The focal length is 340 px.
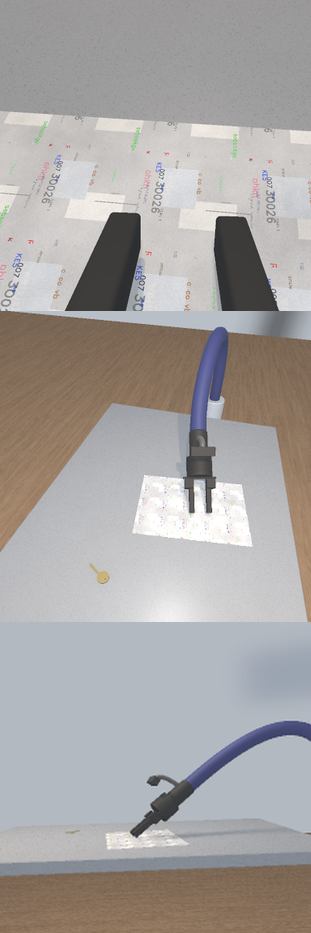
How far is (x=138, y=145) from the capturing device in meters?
0.20

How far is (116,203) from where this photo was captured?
0.18 m

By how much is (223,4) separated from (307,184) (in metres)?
0.17

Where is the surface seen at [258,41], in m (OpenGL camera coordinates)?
(0.075, 0.083, -0.244)

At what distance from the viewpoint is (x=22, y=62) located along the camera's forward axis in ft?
0.83

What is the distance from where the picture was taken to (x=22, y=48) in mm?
262

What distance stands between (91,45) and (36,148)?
0.312 feet

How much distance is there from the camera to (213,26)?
25.8 cm

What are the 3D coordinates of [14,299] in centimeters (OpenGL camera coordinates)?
(-6.1, -6.2, -15.5)

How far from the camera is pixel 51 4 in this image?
0.29m

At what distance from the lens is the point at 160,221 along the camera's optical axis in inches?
6.66

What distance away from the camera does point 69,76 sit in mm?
240

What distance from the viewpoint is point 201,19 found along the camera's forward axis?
265 mm

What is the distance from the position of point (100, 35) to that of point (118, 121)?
9.1 centimetres

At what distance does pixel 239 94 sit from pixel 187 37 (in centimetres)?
6.9

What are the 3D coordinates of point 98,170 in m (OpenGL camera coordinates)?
(-0.030, -0.008, -0.191)
